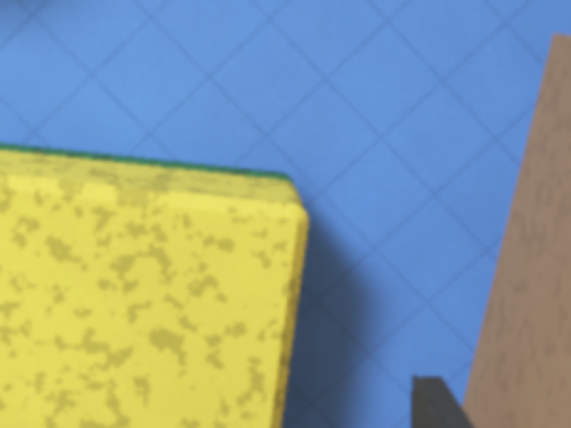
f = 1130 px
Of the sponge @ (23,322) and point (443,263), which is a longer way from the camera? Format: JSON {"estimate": "point (443,263)"}
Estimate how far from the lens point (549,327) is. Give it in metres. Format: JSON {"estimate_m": 0.183}
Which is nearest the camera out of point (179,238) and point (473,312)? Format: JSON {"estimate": "point (179,238)"}
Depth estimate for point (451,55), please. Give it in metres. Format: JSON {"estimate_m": 0.204}
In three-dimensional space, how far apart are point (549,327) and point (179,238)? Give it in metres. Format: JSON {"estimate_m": 0.060}
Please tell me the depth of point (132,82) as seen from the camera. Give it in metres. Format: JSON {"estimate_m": 0.201}
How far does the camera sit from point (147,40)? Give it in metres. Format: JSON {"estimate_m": 0.199}
